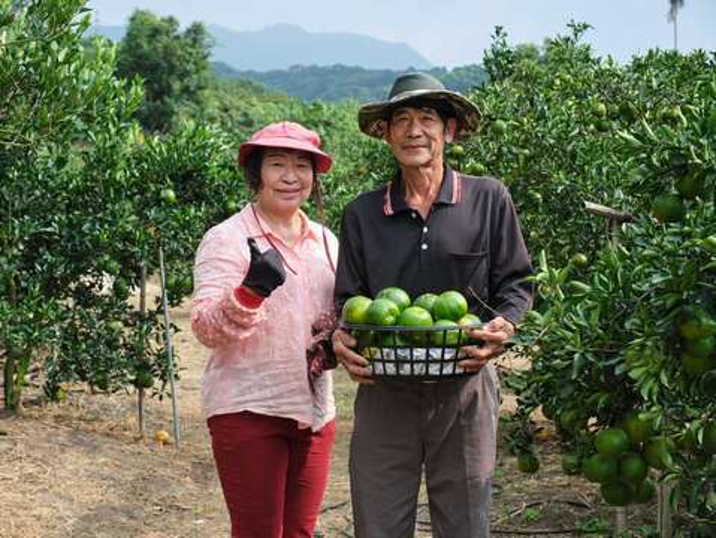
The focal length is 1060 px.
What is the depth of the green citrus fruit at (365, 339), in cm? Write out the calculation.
Opposite edges: (353, 335), (374, 335)
True size ≈ 6.2 cm
Size in pixels = 374 - 353 = 21 px
Depth = focal length × true size / size in pixels = 1060 × 6.2 / 21 = 313.0 cm
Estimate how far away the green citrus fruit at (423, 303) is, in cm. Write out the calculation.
Opposite edges: (416, 298), (433, 304)
True size ≈ 5.4 cm
Size in pixels = √((433 - 416)² + (304 - 298)²) = 18 px
Depth = focal length × true size / size in pixels = 1060 × 5.4 / 18 = 318.0 cm
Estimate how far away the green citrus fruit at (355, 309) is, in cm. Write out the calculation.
Opposite edges: (343, 306), (370, 305)
True size ≈ 7.9 cm
Size in pixels = √((370 - 343)² + (306 - 305)²) = 27 px
Depth = focal length × true size / size in pixels = 1060 × 7.9 / 27 = 310.1 cm
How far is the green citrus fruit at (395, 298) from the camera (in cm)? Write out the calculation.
Opposite edges: (380, 290), (410, 305)
True size ≈ 9.6 cm
Size in pixels = √((410 - 380)² + (305 - 290)²) = 34 px
Depth = focal length × true size / size in pixels = 1060 × 9.6 / 34 = 299.3 cm
